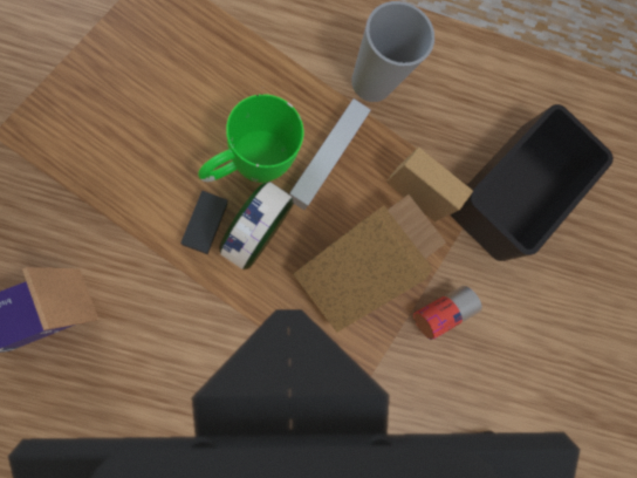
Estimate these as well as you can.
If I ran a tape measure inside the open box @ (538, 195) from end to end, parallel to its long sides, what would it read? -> around 152 millimeters
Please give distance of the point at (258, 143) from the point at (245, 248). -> around 149 millimeters
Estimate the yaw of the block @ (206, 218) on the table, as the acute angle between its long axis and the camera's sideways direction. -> around 71 deg
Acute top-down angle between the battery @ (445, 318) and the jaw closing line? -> around 27 deg
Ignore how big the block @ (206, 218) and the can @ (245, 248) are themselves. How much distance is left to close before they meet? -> around 14 millimeters
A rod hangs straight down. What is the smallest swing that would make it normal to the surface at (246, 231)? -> around 24 deg
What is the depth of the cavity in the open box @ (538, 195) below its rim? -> around 42 millimeters
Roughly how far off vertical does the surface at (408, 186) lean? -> around 0 deg
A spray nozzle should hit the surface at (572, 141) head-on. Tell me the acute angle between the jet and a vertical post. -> around 90 deg
